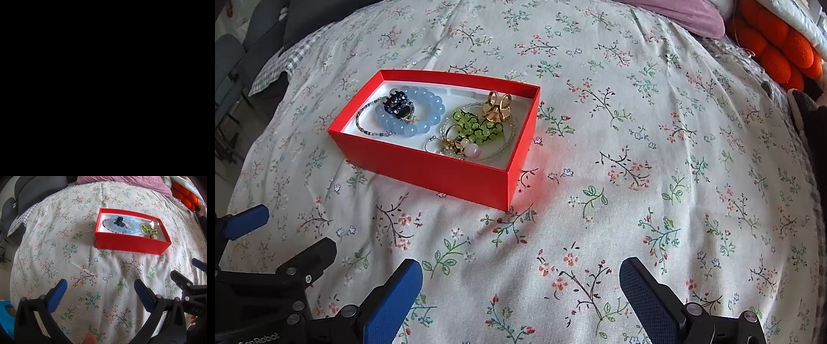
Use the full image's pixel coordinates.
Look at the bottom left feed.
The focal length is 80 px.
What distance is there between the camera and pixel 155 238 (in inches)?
5.99

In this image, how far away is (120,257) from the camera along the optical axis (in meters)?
0.18

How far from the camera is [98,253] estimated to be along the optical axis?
184mm

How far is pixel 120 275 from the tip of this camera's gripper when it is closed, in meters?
0.05

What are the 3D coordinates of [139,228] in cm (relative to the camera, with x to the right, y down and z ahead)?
(9.6, -7.1, 16.7)

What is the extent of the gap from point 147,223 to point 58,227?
0.28m

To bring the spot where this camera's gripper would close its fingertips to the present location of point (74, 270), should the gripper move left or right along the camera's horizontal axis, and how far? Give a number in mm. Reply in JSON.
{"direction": "left", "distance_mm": 56}

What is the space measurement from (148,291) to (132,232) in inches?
5.09

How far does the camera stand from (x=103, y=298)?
5.69 inches

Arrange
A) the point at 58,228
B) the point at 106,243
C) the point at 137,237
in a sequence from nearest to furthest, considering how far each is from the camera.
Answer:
the point at 137,237
the point at 106,243
the point at 58,228

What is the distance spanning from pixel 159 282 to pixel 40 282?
305 mm

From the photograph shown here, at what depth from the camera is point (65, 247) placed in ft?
0.65

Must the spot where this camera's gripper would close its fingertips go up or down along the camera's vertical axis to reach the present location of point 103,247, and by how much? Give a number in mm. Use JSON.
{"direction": "up", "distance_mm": 57}

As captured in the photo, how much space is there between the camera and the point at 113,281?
6.27 inches

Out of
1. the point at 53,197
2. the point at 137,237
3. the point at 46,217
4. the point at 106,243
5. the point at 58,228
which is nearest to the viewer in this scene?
the point at 137,237

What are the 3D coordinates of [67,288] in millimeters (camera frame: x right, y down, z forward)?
(-70, 68, 154)

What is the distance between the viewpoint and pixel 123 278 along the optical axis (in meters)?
0.16

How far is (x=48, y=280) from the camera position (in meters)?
0.16

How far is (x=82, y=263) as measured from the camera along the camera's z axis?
0.578 ft

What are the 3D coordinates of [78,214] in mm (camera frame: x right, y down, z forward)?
(-74, -153, 246)

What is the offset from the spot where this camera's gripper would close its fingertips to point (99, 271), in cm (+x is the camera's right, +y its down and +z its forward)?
(-0.2, -0.3, 3.7)

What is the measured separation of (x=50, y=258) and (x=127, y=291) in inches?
8.32

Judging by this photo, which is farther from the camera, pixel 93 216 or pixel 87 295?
pixel 93 216

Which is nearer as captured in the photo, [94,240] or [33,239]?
[94,240]

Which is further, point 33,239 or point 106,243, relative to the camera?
point 33,239

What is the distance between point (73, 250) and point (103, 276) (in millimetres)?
95

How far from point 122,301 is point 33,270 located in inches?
10.48
